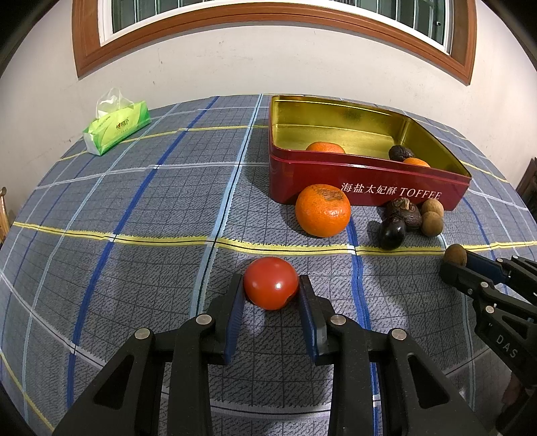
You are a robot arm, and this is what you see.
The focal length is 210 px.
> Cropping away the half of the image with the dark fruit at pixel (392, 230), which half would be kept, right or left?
Left.
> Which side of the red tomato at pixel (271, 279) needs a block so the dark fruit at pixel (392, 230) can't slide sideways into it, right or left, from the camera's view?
Right.
